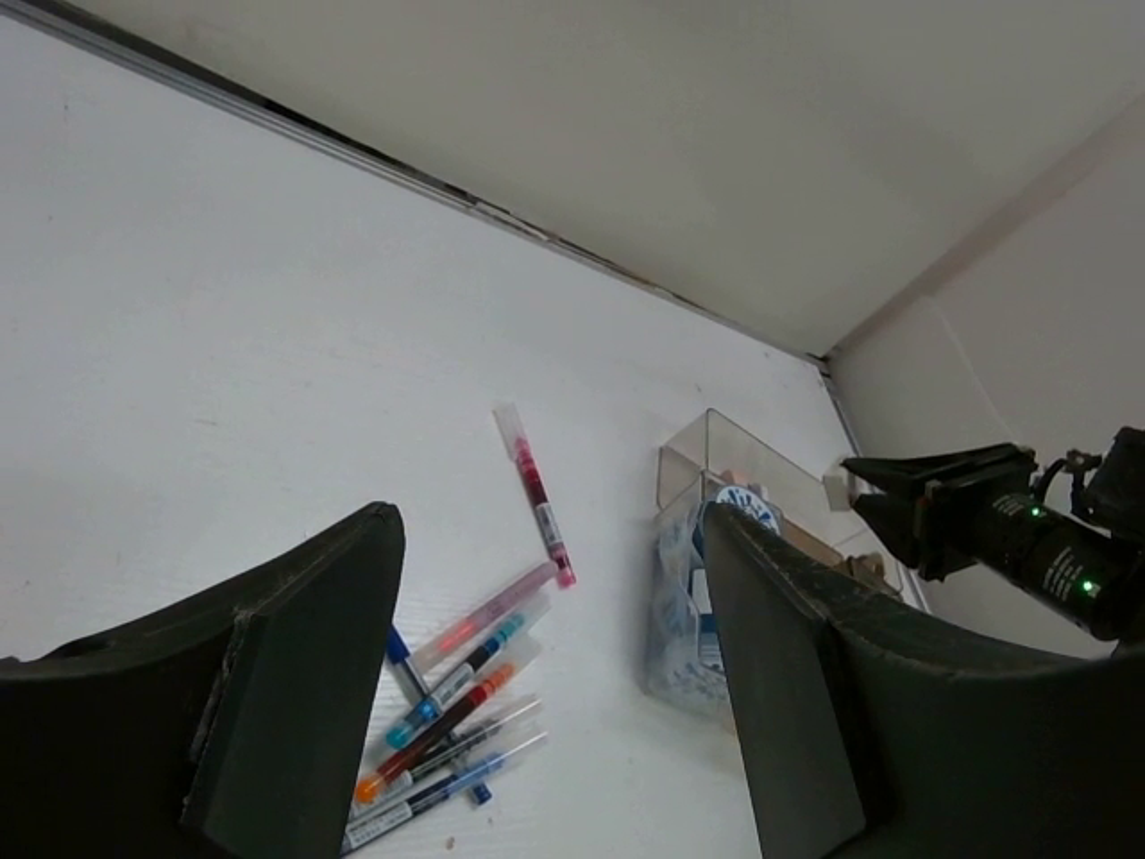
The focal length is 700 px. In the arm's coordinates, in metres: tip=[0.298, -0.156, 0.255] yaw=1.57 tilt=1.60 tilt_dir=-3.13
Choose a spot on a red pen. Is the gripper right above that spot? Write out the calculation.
Red pen: pixel (535, 496)
Where the gripper would land: (243, 779)
Gap right in the image ≈ 0.137 m
Gap up in the image ≈ 0.203 m
Image right, in the arm's axes = (cos(yaw), sin(yaw)) = (cos(1.57), sin(1.57)) = (0.001, 1.000)
Image up, in the arm's axes = (-sin(yaw), cos(yaw)) = (-1.000, 0.001)
Move = gap right × image right + gap up × image up = 0.137 × (0.001, 1.000) + 0.203 × (-1.000, 0.001) = (-0.203, 0.137) m
Goal = tip + move = (0.298, -0.156) + (-0.203, 0.137) = (0.095, -0.019) m
Length of the move = √((-0.203)² + 0.137²) = 0.245 m
Lined up (within 0.02 m)? 0.245 ≥ 0.02, so no
